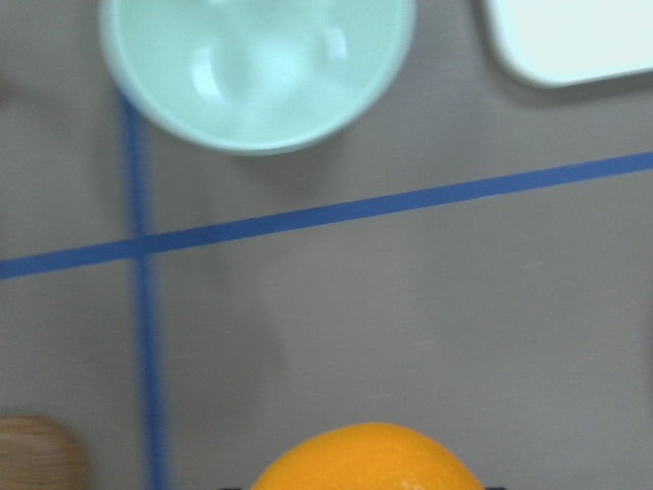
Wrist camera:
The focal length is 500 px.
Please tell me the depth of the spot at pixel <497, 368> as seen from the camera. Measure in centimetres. The camera is 27.6 cm from the spot at pixel <497, 368>.
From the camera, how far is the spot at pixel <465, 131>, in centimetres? 28.7 cm.
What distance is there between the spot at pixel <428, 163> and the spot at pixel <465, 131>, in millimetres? My estimate is 30 mm.
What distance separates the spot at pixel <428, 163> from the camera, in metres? It's about 0.284 m away.
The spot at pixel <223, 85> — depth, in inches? Roughly 10.6 in.
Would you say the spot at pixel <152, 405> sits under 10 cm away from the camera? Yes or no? no
